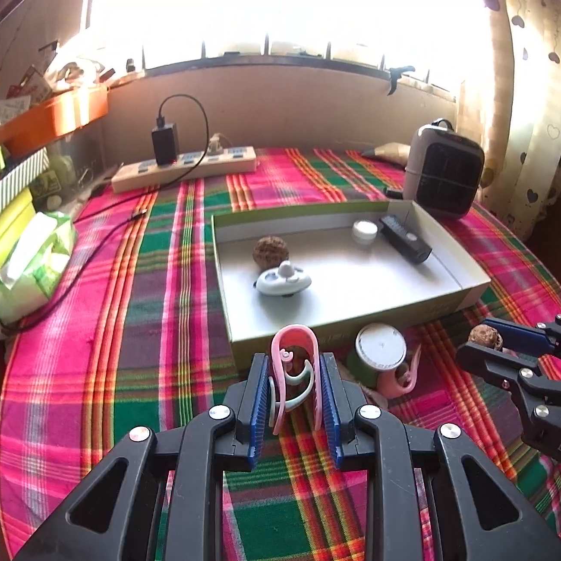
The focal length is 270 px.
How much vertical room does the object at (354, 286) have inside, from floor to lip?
0.035 m
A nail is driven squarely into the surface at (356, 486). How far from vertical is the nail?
0°
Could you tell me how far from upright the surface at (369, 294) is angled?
89°
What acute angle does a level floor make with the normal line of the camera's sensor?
45°
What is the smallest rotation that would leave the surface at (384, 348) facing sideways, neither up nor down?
89°
